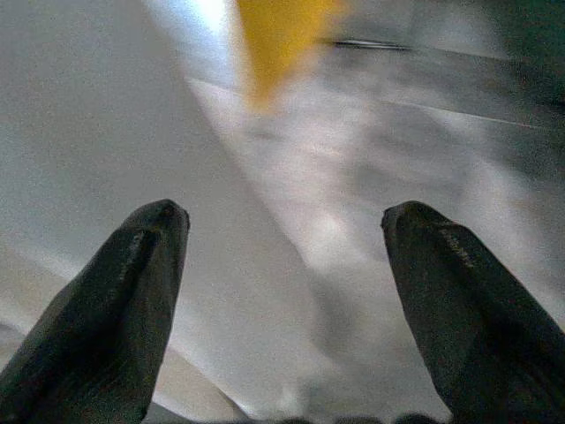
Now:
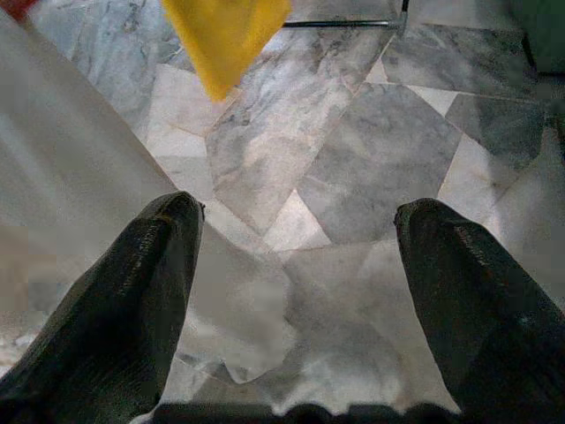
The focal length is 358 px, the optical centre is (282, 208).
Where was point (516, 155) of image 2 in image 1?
[524, 176]
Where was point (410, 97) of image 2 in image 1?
[423, 117]
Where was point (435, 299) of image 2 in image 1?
on the gripper
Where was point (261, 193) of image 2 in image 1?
[286, 207]
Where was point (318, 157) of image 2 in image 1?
[341, 172]
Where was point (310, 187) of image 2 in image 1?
[336, 202]
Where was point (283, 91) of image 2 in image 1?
[300, 103]
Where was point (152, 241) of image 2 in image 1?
on the gripper
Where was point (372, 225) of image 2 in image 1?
hidden
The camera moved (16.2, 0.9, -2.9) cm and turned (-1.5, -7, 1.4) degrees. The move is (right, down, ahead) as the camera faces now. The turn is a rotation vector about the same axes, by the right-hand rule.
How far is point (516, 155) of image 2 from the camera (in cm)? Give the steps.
Same point in image 1: (524, 176)
Lens distortion: small
With the camera's turn undone = (524, 176) rotated by (1.5, 7, -1.4) degrees = (594, 156)
Disparity in x = 594 - 516 = 78 px
Pixels from centre = 594 - 282 = 312 px
Depth = (focal length × move right - pixels from centre × move ahead) / disparity = (358 × 16.2 - 312 × (-2.9)) / 78 = (5799.6 - (-904.8)) / 78 = 6704.4 / 78 = 86.0 cm
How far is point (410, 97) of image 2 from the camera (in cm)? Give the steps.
Same point in image 1: (423, 117)
Lens distortion: small
With the camera's turn undone = (423, 117) rotated by (1.5, 7, -1.4) degrees = (475, 97)
Disparity in x = 475 - 410 = 65 px
Pixels from centre = 475 - 282 = 193 px
Depth = (focal length × move right - pixels from centre × move ahead) / disparity = (358 × 16.2 - 193 × (-2.9)) / 65 = (5799.6 - (-559.7)) / 65 = 6359.3 / 65 = 97.8 cm
